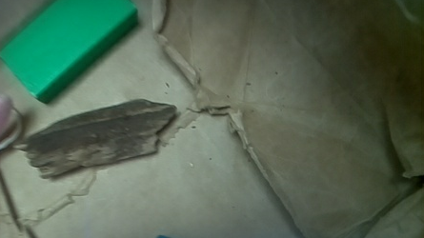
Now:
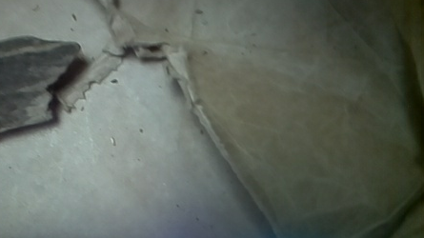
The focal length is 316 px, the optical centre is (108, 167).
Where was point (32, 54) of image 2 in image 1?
[149, 113]
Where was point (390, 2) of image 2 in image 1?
[375, 78]
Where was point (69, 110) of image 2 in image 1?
[164, 145]
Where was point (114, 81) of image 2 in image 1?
[193, 127]
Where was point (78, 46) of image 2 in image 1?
[175, 107]
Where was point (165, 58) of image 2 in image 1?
[227, 114]
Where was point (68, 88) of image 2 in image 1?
[164, 131]
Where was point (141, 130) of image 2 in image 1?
[210, 158]
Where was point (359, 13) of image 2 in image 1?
[354, 85]
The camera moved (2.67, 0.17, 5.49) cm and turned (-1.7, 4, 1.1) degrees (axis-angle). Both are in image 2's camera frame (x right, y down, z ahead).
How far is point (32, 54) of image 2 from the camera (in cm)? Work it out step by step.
Same point in image 1: (149, 113)
Lens distortion: small
With the camera's turn undone = (149, 113) rotated by (1.7, -4, -1.1) degrees = (126, 103)
Disparity in x = 126 − 32 = 94 px
Pixels from centre = 126 − 108 = 18 px
Depth = (focal length × move right − pixels from centre × move ahead) ÷ disparity = (316 × 2.67 − 18 × 5.49) ÷ 94 = (843.72 − 98.82) ÷ 94 = 744.9 ÷ 94 = 7.9 cm
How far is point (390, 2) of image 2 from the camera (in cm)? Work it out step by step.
Same point in image 1: (375, 78)
Lens distortion: too large to triangulate
Estimated depth ≈ 7.7 cm
